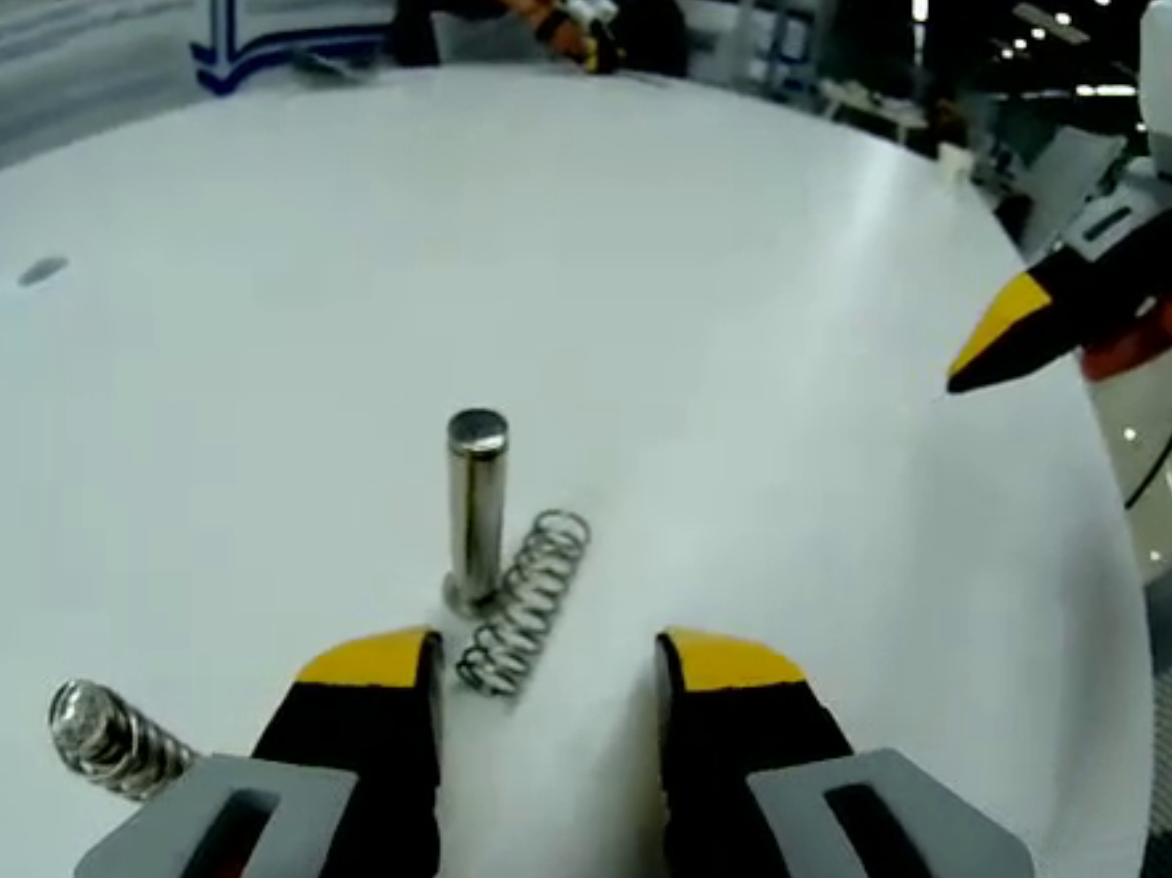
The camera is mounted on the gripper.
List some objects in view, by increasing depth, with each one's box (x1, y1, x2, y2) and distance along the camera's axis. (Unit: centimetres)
1. silver metal pin: [443, 408, 509, 615]; 10.1 cm
2. metal spring: [456, 509, 591, 698]; 11.8 cm

